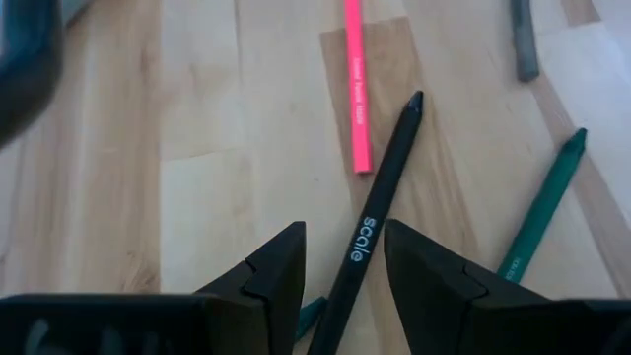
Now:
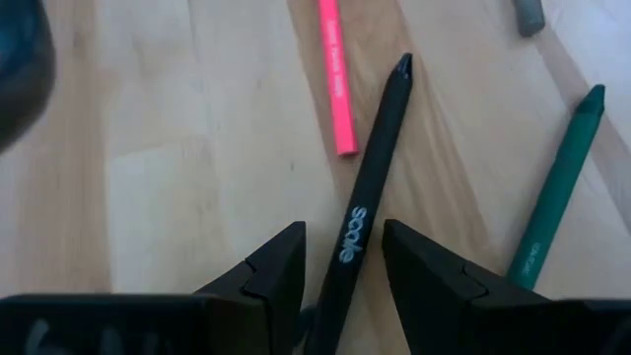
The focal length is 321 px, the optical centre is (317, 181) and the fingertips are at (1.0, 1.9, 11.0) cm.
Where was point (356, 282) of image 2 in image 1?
[363, 280]
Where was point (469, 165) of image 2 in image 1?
[466, 188]
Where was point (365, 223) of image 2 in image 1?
[374, 231]
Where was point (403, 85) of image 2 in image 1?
[414, 117]
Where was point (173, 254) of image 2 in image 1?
[211, 248]
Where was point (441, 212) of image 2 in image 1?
[439, 226]
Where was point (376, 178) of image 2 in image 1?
[385, 194]
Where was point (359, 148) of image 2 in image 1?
[373, 168]
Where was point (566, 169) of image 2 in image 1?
[548, 198]
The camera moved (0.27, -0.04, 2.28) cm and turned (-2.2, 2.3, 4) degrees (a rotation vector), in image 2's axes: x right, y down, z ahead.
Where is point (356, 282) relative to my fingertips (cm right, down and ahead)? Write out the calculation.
Same point in image 1: (363, 280)
Lens distortion: small
Corrected for the turn = (363, 280) rotated by (2.2, -2.3, -4) degrees = (356, 263)
Shift in y = 263 - 282 = -19 px
Pixels from centre = 263 - 181 = 82 px
Depth = (focal length * move down - pixels from centre * move ahead) / shift = (321 * (-0.04) - 82 * 2.28) / (-19) = (-12.84 - 186.96) / (-19) = -199.8 / (-19) = 10.5 cm
Right of the camera = (x - centre x) * depth / focal length = (356 - 317) * 10.5 / 321 = 1.3 cm
Down from the camera = (y - centre y) * depth / focal length = (282 - 181) * 10.5 / 321 = 3.3 cm
From the fingertips = (right, down, depth) - fingertips = (1.3, 3.3, 10.5) - (1.0, 1.9, 11.0) = (0.3, 1.4, -0.5) cm
Between the fingers? maybe
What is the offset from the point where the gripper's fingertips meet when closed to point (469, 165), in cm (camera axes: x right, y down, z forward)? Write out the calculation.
Same point in image 1: (466, 188)
Lens distortion: small
Corrected for the turn = (466, 188) rotated by (2.2, -2.3, -4) degrees = (450, 166)
Shift in x = 450 - 469 = -19 px
Pixels from centre = 450 - 317 = 133 px
Depth = (focal length * move right - pixels from centre * move ahead) / shift = (321 * 0.27 - 133 * 2.28) / (-19) = (86.67 - 303.24) / (-19) = -216.57 / (-19) = 11.4 cm
Right of the camera = (x - centre x) * depth / focal length = (469 - 317) * 11.4 / 321 = 5.4 cm
Down from the camera = (y - centre y) * depth / focal length = (165 - 181) * 11.4 / 321 = -0.6 cm
From the fingertips = (right, down, depth) - fingertips = (5.4, -0.6, 11.4) - (1.0, 1.9, 11.0) = (4.4, -2.5, 0.4) cm
Between the fingers? no
